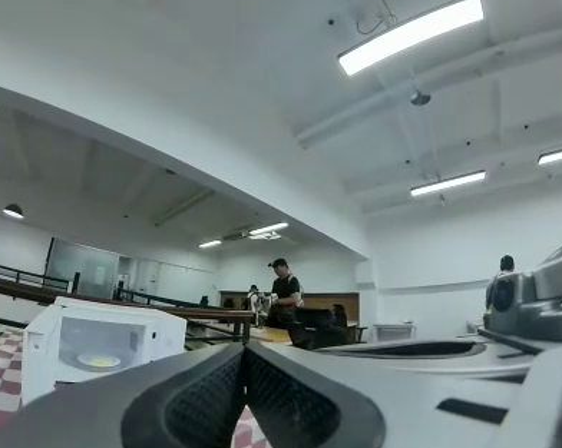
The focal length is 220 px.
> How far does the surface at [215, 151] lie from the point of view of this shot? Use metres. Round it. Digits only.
2.0
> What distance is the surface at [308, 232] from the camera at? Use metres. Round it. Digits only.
3.2
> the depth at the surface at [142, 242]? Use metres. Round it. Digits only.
5.4
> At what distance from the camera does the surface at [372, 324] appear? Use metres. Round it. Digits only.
4.4
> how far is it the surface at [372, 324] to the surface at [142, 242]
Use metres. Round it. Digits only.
6.3
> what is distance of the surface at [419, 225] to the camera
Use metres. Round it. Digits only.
4.5
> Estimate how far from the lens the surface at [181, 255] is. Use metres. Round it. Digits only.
5.7
